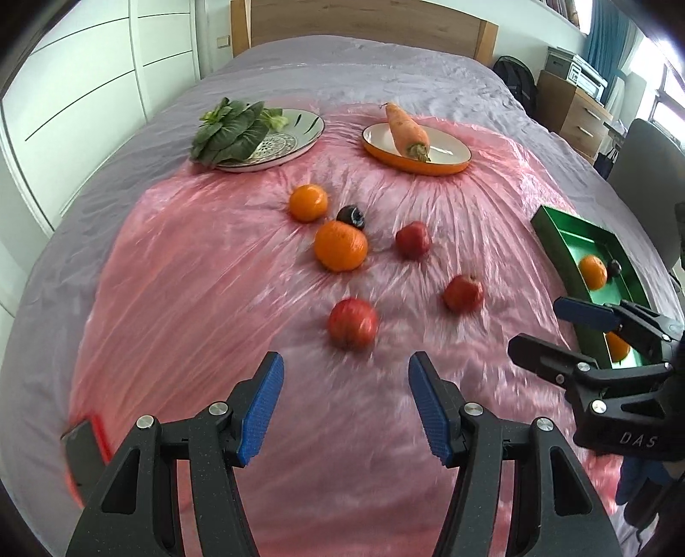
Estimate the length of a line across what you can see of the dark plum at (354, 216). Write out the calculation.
Physical span ≈ 2.5 cm
Edge pixels: (340, 210), (364, 220)
Span in the image = sqrt((364 - 340)^2 + (220 - 210)^2) = 26 px
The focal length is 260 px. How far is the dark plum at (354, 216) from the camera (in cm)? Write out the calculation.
Depth = focal length * physical span / span in the image = 260 * 2.5 / 26 = 25.0 cm
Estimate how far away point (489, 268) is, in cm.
21.8
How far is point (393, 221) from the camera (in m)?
0.25
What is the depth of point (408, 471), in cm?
13.1
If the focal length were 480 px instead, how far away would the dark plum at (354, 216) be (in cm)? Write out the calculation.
Depth = focal length * physical span / span in the image = 480 * 2.5 / 26 = 46.2 cm
